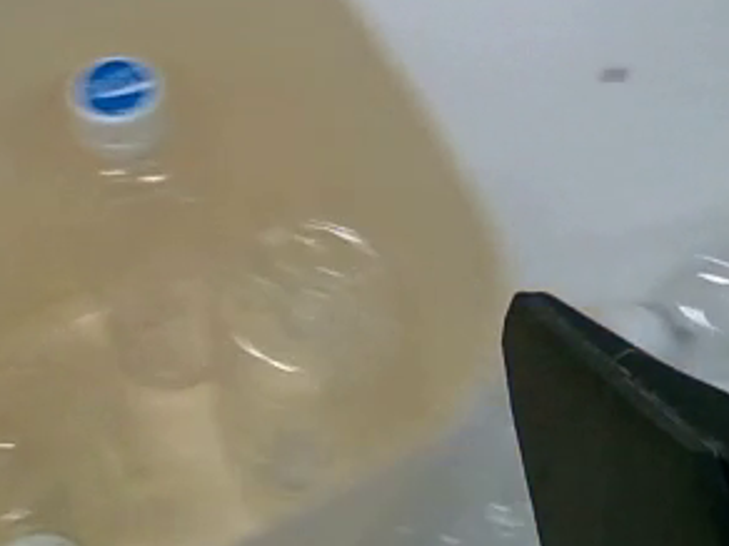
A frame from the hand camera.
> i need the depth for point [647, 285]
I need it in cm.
54.5 centimeters.
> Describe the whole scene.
Clear plastic items that look like bottles are gathered over a tan area with a rounded edge, and one of them has a blue and white cap. A pale grey-white surface lies beyond the tan area, with more clear plastic at the right edge. A dark, angular piece, probably part of the gripper, juts in at the lower right, and the image is rather blurry.
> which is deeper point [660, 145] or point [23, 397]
Point [660, 145] is the more distant one.
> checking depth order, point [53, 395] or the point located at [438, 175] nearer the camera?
The point located at [438, 175], by the look of it.
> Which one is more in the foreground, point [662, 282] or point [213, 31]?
Looks like point [213, 31].
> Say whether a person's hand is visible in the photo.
No, there is no hand in view.
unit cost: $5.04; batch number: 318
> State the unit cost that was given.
$5.04
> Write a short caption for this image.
Clear plastic bottles near a dark gripper
